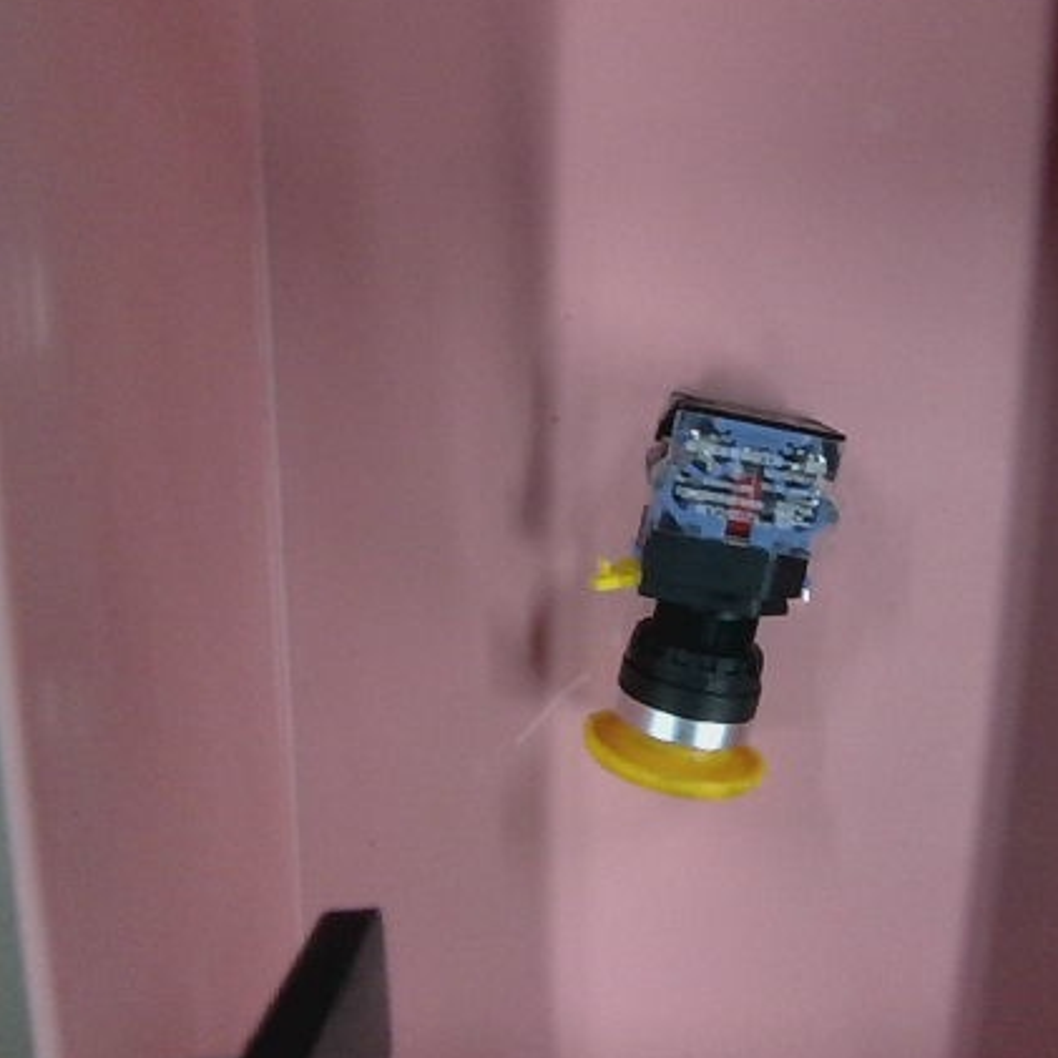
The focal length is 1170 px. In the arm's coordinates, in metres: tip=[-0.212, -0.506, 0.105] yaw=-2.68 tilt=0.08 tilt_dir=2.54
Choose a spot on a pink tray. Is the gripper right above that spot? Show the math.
Pink tray: pixel (136, 531)
Spot straight below the gripper: (692, 735)
Gap right in the image ≈ -0.090 m
Gap up in the image ≈ 0.049 m
Image right, in the arm's axes = (cos(yaw), sin(yaw)) = (cos(-2.68), sin(-2.68)) = (-0.895, -0.445)
Image up, in the arm's axes = (-sin(yaw), cos(yaw)) = (0.445, -0.895)
Move = gap right * image right + gap up * image up = -0.090 * (-0.895, -0.445) + 0.049 * (0.445, -0.895) = (0.102, -0.004) m
Target = tip + move = (-0.212, -0.506) + (0.102, -0.004) = (-0.110, -0.510) m
Distance to move = sqrt(0.102^2 + (-0.004)^2) = 0.102 m
Lined up (within 0.02 m)? 0.102 >= 0.02, so no
